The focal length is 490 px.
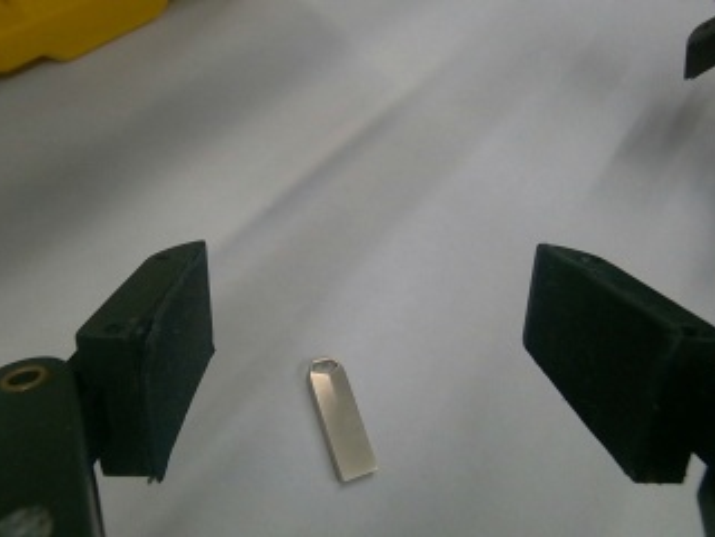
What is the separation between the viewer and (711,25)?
0.238 metres

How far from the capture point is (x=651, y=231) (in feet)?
0.819

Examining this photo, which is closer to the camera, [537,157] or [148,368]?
[148,368]

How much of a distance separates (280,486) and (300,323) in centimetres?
5.3

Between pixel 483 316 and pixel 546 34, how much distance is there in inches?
8.23

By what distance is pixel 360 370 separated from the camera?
0.551 ft

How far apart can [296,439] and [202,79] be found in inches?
6.13

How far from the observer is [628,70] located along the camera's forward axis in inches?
12.31

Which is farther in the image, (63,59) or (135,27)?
(135,27)

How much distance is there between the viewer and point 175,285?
79 mm

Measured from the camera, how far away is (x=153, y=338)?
0.068 m

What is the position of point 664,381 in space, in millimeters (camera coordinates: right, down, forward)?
(44, 16, 73)

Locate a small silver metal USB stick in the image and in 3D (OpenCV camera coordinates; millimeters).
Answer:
(342, 417), at (-5, 47, 155)

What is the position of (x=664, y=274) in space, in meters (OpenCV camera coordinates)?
(0.143, 0.003, 0.238)

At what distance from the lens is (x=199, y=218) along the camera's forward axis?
0.175 meters

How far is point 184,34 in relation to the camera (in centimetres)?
21.7

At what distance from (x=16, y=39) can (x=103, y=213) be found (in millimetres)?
69

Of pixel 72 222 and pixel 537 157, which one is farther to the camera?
pixel 537 157
